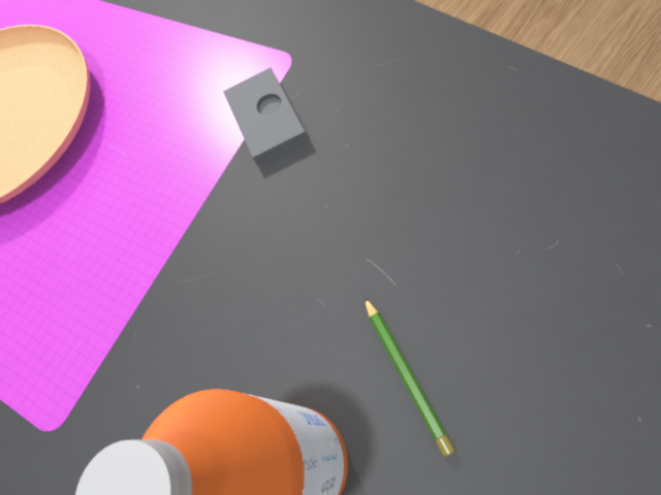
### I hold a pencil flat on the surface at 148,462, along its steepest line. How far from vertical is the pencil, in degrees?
90 degrees

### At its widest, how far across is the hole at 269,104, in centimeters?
2 cm

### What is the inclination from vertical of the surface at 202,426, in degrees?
30 degrees

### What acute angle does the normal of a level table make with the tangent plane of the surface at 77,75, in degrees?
66 degrees

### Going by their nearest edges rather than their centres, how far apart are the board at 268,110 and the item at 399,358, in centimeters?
15 cm

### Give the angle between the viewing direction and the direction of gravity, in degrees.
25 degrees

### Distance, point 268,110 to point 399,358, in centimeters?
24 cm

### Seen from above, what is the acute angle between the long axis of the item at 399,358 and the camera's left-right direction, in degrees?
64 degrees

